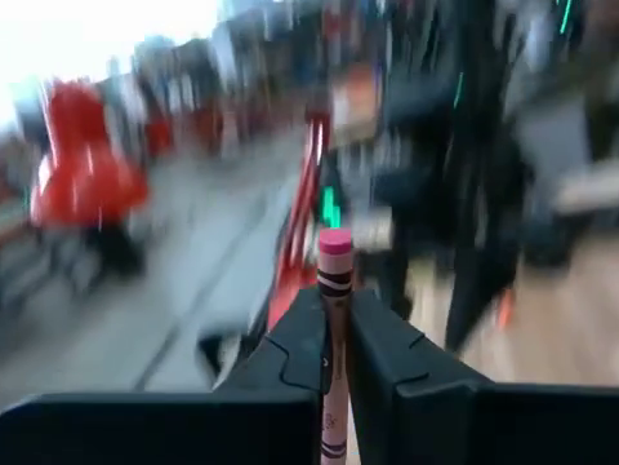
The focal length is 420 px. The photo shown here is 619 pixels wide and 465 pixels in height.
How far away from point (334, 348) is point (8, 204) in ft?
13.821

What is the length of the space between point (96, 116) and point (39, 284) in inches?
148.77

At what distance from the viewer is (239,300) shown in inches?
98.79

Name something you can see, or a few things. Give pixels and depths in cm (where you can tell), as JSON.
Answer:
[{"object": "pink crayon", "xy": [335, 279], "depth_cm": 9.8}, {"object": "wrapped shaft", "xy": [330, 368]}]

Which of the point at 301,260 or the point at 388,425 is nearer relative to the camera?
the point at 388,425

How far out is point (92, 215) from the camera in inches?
15.63

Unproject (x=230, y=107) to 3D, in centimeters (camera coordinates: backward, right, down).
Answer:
(-456.1, -87.5, -136.6)

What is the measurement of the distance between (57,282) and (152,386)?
2.168 meters

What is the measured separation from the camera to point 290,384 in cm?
6.0

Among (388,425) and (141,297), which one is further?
(141,297)

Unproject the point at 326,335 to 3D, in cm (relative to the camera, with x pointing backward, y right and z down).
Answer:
(-8.1, 0.3, 2.0)

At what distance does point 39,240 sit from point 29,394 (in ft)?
5.130

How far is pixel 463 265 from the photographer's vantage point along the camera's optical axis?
0.304 m

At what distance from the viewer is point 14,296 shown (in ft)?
10.982

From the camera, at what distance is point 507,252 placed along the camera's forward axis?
30.7 cm

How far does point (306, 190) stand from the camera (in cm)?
60.5

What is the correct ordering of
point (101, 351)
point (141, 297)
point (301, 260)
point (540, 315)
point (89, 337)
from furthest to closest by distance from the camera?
point (141, 297)
point (89, 337)
point (101, 351)
point (301, 260)
point (540, 315)

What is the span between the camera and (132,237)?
131.95 inches
